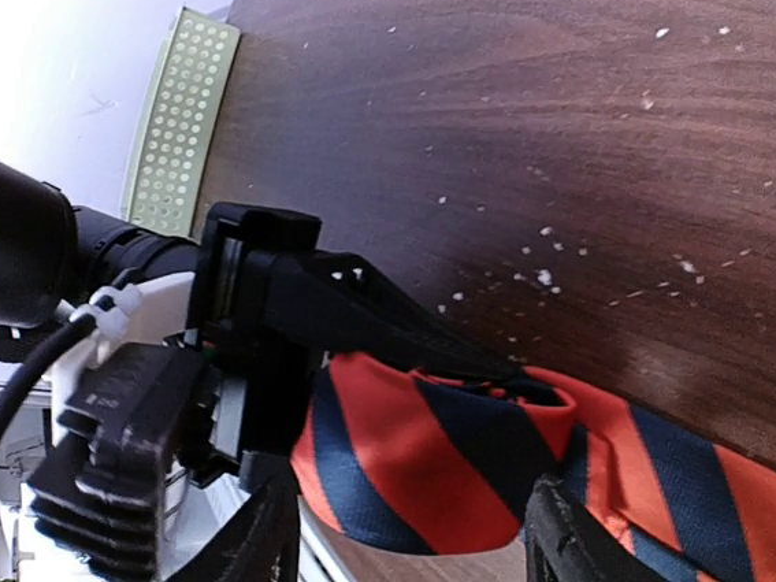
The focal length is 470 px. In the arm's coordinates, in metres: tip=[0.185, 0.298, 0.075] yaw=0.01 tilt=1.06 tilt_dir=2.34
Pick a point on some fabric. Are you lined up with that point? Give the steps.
Fabric: at (418, 464)
Going straight down, the gripper lands at: (409, 499)
Offset right in the image ≈ -0.007 m
Offset up in the image ≈ 0.006 m
Image right, in the arm's axes = (cos(yaw), sin(yaw)) = (cos(0.01), sin(0.01)) = (1.000, 0.010)
Image up, in the arm's axes = (-sin(yaw), cos(yaw)) = (-0.010, 1.000)
Move = offset right * image right + offset up * image up = -0.007 * (1.000, 0.010) + 0.006 * (-0.010, 1.000) = (-0.007, 0.006) m
Goal = tip + move = (0.185, 0.298) + (-0.007, 0.006) = (0.178, 0.304) m
Length of the move = sqrt((-0.007)^2 + 0.006^2) = 0.009 m
Lined up (within 0.02 m)? 0.009 < 0.02, so yes
